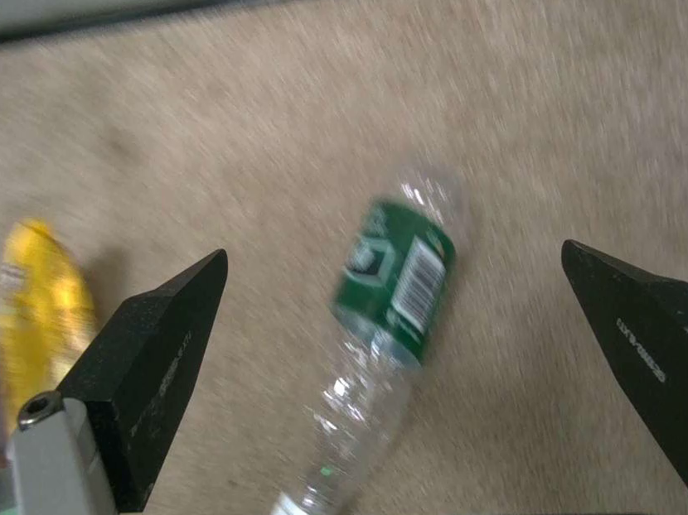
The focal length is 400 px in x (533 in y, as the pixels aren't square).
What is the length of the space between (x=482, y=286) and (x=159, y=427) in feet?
0.71

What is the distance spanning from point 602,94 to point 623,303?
0.26 meters

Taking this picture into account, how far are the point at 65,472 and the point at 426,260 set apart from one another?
18.4cm

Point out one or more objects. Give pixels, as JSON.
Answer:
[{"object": "clear plastic bottle", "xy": [394, 285]}]

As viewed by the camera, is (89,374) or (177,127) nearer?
(89,374)

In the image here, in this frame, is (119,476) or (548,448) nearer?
(119,476)

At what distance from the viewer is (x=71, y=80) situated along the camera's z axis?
398 millimetres

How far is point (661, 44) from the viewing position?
0.30 metres

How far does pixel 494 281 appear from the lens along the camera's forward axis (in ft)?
0.86

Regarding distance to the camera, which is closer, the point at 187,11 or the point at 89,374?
the point at 89,374

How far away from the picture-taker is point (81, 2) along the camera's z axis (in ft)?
1.36

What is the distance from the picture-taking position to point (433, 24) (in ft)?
1.11

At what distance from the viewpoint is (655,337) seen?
8.3cm

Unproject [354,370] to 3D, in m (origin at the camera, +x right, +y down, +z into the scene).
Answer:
(0.007, 0.052, 0.249)

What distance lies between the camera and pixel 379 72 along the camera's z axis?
332 millimetres

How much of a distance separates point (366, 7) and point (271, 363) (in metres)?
0.25

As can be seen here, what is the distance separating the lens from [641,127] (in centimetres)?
27.9

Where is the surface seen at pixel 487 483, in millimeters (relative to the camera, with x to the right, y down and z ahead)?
(81, 96, 224)
